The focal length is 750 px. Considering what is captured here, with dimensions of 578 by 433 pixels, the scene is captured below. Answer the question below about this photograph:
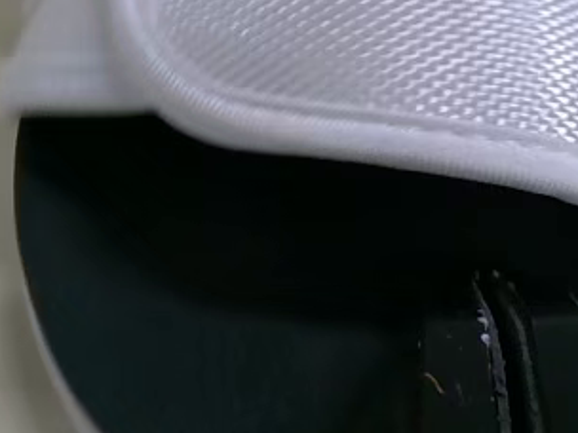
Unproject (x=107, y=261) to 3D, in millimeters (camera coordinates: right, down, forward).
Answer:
(-25, 6, 110)

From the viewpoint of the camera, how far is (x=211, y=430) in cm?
9.6

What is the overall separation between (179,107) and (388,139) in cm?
2.5

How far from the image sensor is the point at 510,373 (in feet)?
0.22

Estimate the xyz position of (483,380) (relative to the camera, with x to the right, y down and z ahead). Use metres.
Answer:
(0.017, 0.015, 0.065)

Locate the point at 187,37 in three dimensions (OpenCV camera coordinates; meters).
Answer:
(-0.011, -0.021, 0.090)

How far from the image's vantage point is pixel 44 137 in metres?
0.12

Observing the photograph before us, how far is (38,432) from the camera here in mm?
111

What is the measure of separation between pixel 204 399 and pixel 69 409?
1.9 cm

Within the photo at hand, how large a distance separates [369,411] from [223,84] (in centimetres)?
3.9

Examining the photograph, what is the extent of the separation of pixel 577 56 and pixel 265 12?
0.04 m

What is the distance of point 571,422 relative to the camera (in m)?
0.06

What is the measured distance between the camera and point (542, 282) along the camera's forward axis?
0.09 m

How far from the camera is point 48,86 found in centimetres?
10.6

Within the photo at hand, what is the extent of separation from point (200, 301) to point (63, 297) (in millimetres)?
20

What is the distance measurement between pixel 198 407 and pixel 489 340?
4.4 centimetres

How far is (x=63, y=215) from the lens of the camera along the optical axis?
0.12m

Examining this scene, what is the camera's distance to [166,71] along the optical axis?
0.293 ft
